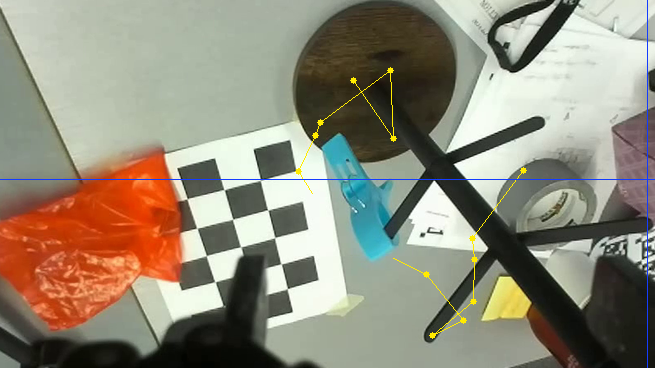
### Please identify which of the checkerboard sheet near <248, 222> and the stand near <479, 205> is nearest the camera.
It looks like the stand is nearer.

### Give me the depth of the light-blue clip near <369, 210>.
It's about 48.1 centimetres away.

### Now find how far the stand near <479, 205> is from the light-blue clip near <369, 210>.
Around 9.7 centimetres, point to point.

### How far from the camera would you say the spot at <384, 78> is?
It's about 60.3 centimetres away.

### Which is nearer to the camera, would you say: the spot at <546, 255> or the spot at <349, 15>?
The spot at <349, 15> is the nearer one.

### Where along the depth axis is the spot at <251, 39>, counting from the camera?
56.8 centimetres or so.

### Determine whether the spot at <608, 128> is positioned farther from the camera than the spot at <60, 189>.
yes

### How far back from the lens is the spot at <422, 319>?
Around 82.9 centimetres.

